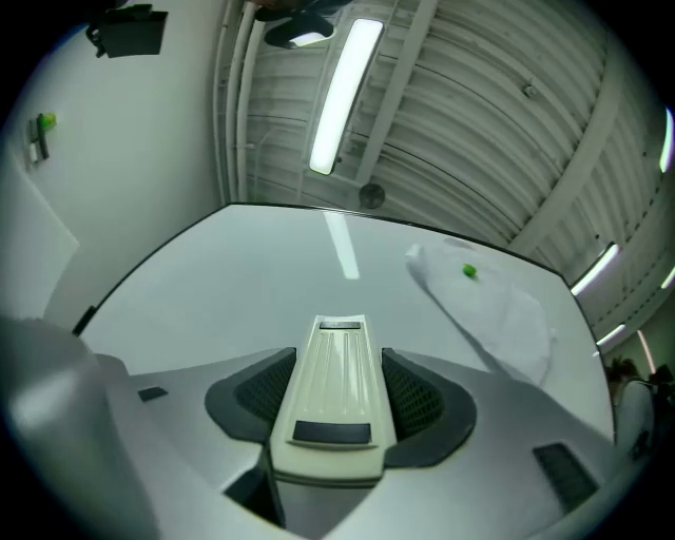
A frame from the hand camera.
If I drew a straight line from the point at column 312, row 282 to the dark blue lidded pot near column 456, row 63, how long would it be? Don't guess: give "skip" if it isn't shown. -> skip
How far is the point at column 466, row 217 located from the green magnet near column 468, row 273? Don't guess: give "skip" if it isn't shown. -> Straight line: 60.7 inches.
